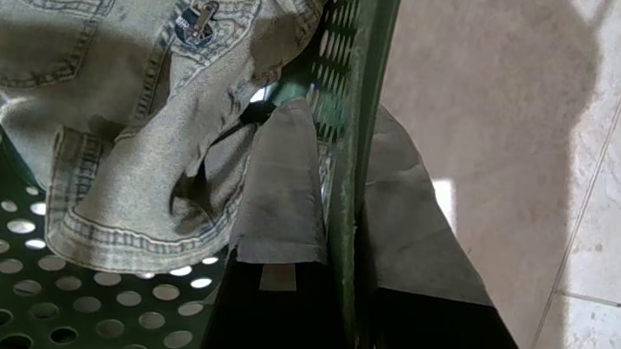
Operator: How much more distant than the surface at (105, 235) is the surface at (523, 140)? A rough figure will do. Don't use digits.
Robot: seventeen centimetres
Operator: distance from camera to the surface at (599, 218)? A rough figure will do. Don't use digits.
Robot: forty-nine centimetres
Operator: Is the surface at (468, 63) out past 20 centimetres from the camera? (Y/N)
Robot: Y
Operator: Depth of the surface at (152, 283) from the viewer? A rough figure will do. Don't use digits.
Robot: thirty-one centimetres
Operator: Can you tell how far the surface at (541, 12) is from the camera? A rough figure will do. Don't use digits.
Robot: forty-four centimetres
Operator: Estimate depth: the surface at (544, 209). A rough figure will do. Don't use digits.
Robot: forty-nine centimetres
